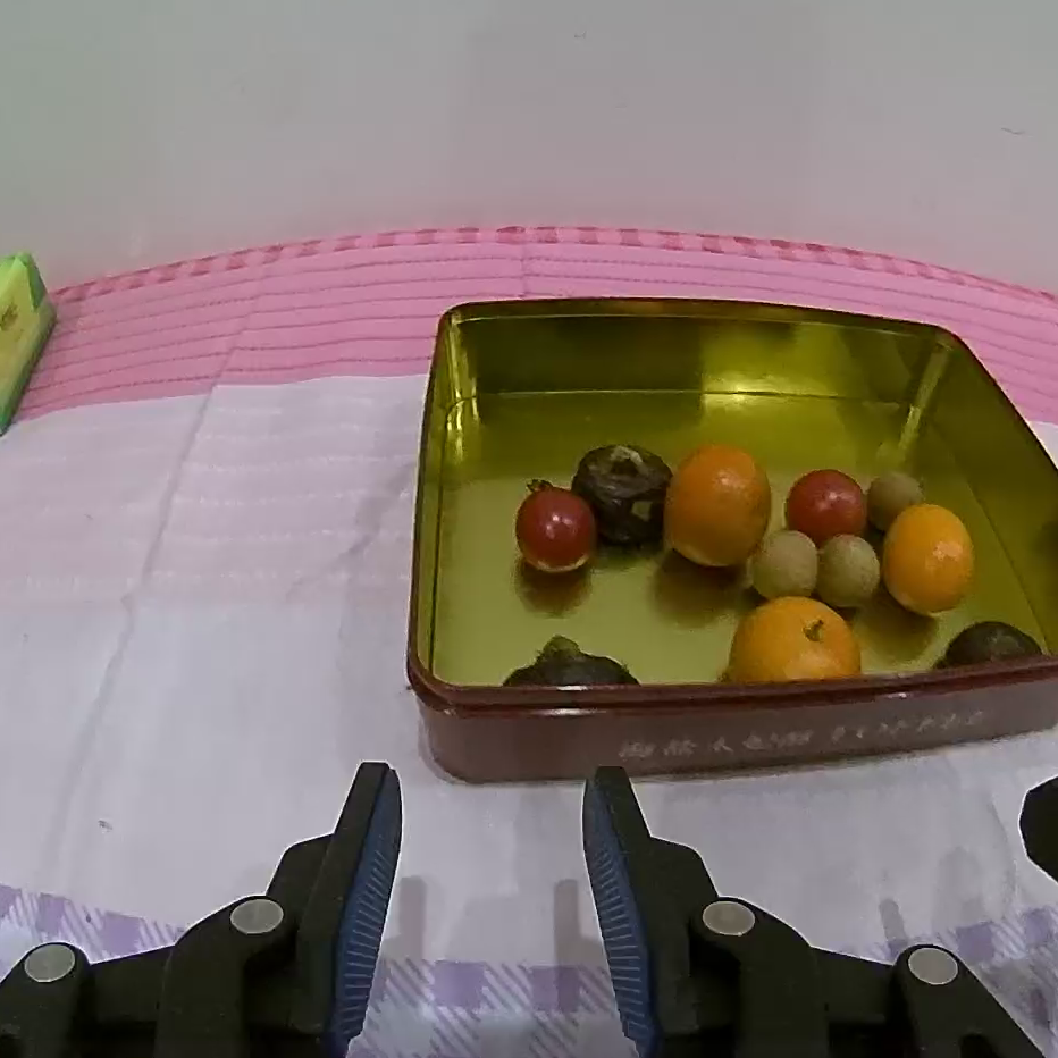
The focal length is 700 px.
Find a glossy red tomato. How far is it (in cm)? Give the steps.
Position in the image: (555, 527)
Endpoints: (543, 570), (569, 490)
Apparent size = √((569 − 543)² + (570 − 490)²) = 84 px
Real size ≈ 2.8 cm
Distance = focal length × real size ÷ apparent size = 700 × 2.8 ÷ 84 = 23.3 cm
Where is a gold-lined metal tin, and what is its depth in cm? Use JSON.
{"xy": [530, 384], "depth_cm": 29.1}
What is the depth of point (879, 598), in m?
0.226
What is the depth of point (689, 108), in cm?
32.5
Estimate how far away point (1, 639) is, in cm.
23.6
